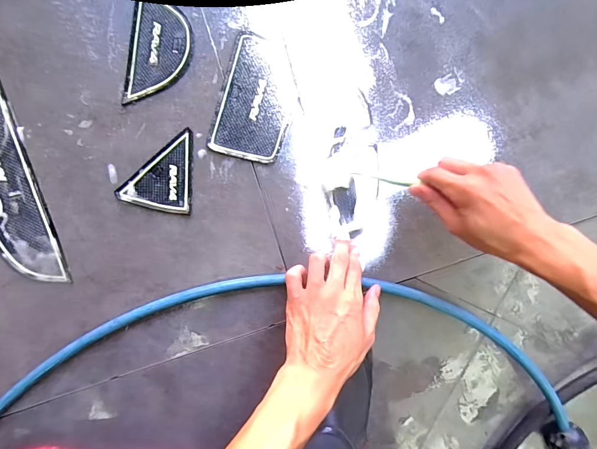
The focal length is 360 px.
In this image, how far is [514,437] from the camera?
0.499 meters

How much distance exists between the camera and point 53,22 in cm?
39.5

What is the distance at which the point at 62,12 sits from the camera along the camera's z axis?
39.5 cm

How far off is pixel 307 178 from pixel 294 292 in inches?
5.36

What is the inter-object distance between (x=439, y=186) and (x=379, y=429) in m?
0.335

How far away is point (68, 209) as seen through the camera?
1.343ft

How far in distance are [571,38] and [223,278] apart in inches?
19.91

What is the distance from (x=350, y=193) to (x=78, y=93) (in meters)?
0.328

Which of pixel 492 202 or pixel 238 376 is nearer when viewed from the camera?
pixel 492 202

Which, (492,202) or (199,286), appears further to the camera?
(199,286)

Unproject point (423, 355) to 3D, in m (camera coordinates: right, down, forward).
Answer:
(0.163, 0.170, 0.467)

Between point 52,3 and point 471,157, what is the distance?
1.658 ft

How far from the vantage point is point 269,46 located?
410 millimetres

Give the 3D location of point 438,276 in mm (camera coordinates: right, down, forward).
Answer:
(176, 65, 450)

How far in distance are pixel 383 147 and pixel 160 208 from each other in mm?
271

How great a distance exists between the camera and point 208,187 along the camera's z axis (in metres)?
0.417

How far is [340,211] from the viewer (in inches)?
16.80

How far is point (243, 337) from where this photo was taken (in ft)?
1.425

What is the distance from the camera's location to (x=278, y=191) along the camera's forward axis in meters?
0.424

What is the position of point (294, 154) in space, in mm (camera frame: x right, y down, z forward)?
(-5, -82, 422)

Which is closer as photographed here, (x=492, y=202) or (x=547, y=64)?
(x=492, y=202)
